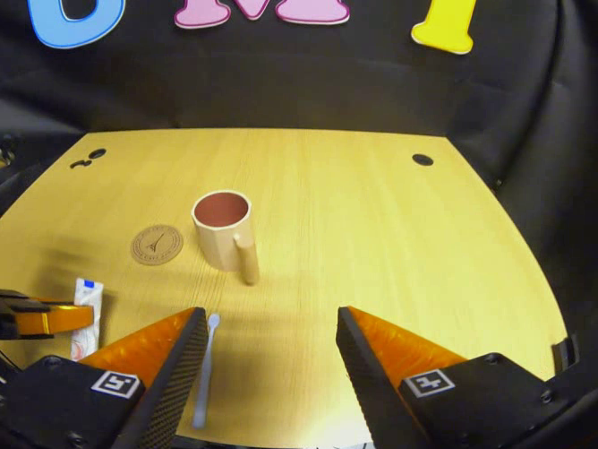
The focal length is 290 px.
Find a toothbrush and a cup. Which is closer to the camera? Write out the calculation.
Toothbrush: at (215, 316), depth ≈ 30.3 cm
Cup: at (222, 209), depth ≈ 37.4 cm
Comparison: 30.3 < 37.4
Closer: toothbrush
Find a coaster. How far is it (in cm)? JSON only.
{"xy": [155, 247], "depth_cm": 39.7}
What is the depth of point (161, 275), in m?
0.354
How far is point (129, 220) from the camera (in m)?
0.449
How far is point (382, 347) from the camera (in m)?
0.094
